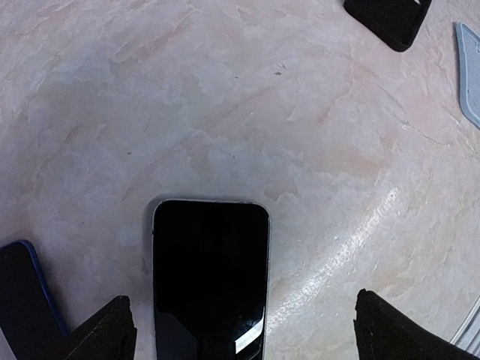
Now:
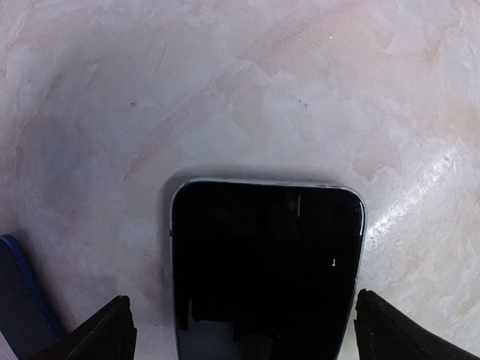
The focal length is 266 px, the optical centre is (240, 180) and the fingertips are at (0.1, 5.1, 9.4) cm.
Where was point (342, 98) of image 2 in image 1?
[257, 151]
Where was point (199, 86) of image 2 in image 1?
[171, 144]
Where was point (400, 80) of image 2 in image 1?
[296, 137]
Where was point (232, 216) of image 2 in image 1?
[190, 221]
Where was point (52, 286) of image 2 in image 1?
[59, 279]
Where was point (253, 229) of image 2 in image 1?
[202, 229]
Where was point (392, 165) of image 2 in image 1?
[290, 191]
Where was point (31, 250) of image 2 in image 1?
[43, 251]
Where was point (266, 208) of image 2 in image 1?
[210, 216]
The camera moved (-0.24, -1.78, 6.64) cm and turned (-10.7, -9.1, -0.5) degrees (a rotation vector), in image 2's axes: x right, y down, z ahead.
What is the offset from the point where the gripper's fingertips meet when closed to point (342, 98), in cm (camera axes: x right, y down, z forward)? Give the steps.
Match in image 1: (257, 151)
Lens distortion: too large to triangulate
Depth ≈ 9.5 cm
Right of the camera ≈ 4.0 cm
Down from the camera ≈ -3.2 cm
From the fingertips = (right, down, depth) - fingertips = (4.0, -3.2, 9.5) - (0.1, 5.1, 9.4) = (3.9, -8.3, 0.1) cm
Between the fingers? no
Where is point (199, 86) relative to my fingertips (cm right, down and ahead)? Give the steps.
Match in image 1: (171, 144)
Lens distortion: too large to triangulate
Depth ≈ 9.8 cm
Right of the camera ≈ -1.6 cm
Down from the camera ≈ -3.7 cm
From the fingertips = (right, down, depth) - fingertips = (-1.6, -3.7, 9.8) - (0.1, 5.1, 9.4) = (-1.7, -8.8, 0.4) cm
Between the fingers? no
